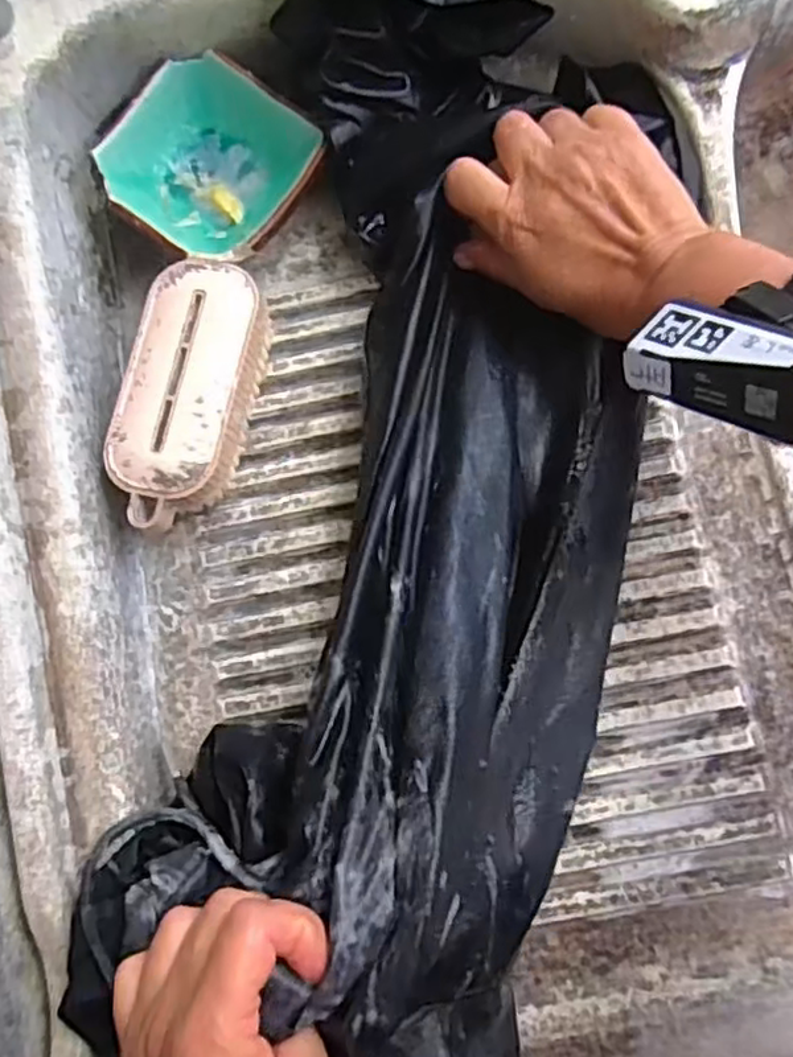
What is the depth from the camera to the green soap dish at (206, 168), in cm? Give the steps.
Opposite edges: (131, 101), (281, 218)
Real size across the view ≈ 9.8 cm
Size in pixels = sqrt((281 - 131)^2 + (218 - 101)^2) = 190 px
Focal length ≈ 820 px
Distance = focal length * real size / size in pixels = 820 * 9.8 / 190 = 42.3 cm
